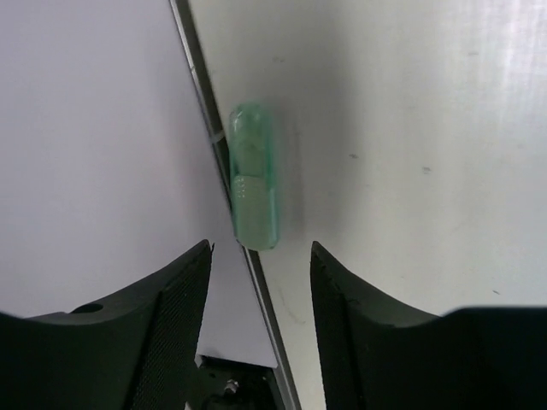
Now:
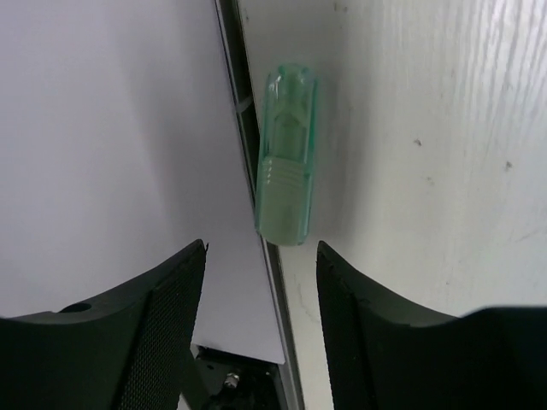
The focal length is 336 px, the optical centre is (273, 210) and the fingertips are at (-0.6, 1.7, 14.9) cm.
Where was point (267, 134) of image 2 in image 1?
[234, 158]
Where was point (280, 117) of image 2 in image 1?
[242, 144]
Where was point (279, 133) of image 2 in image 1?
[244, 156]
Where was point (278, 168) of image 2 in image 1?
[246, 184]
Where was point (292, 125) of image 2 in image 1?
[252, 149]
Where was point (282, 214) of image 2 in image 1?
[253, 222]
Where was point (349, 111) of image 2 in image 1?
[296, 135]
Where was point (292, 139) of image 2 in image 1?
[255, 160]
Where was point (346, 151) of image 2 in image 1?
[300, 168]
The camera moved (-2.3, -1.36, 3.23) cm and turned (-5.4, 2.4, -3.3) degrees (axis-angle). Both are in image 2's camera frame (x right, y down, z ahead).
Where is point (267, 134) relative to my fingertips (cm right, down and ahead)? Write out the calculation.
Same point in image 1: (234, 158)
Lens distortion: small
Without the rotation = (234, 158) rotated by (5.4, -2.4, 3.3) degrees = (223, 122)
Disparity in x = 223 − 267 = -44 px
Pixels from centre = 223 − 273 = -50 px
Depth = (focal length × move right − pixels from centre × move ahead) / disparity = (336 × (-2.3) − (-50) × 3.23) / (-44) = (-772.8 − (-161.5)) / (-44) = -611.3 / (-44) = 13.9 cm
Right of the camera = (x − centre x) × depth / focal length = (267 − 273) × 13.9 / 336 = -0.2 cm
Down from the camera = (y − centre y) × depth / focal length = (134 − 210) × 13.9 / 336 = -3.1 cm
From the fingertips = (right, down, depth) − fingertips = (-0.2, -3.1, 13.9) − (-0.6, 1.7, 14.9) = (0.4, -4.8, -1.0) cm
Would closing now pinch that exact spot? no
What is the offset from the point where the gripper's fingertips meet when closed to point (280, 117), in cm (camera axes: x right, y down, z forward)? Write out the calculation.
Same point in image 1: (242, 144)
Lens distortion: small
Without the rotation = (242, 144) rotated by (5.4, -2.4, 3.3) degrees = (232, 108)
Disparity in x = 232 − 280 = -48 px
Pixels from centre = 232 − 273 = -41 px
Depth = (focal length × move right − pixels from centre × move ahead) / disparity = (336 × (-2.3) − (-41) × 3.23) / (-48) = (-772.8 − (-132.43)) / (-48) = -640.37 / (-48) = 13.3 cm
Right of the camera = (x − centre x) × depth / focal length = (280 − 273) × 13.3 / 336 = 0.3 cm
Down from the camera = (y − centre y) × depth / focal length = (117 − 210) × 13.3 / 336 = -3.7 cm
From the fingertips = (right, down, depth) − fingertips = (0.3, -3.7, 13.3) − (-0.6, 1.7, 14.9) = (0.9, -5.4, -1.6) cm
Would closing now pinch that exact spot? no
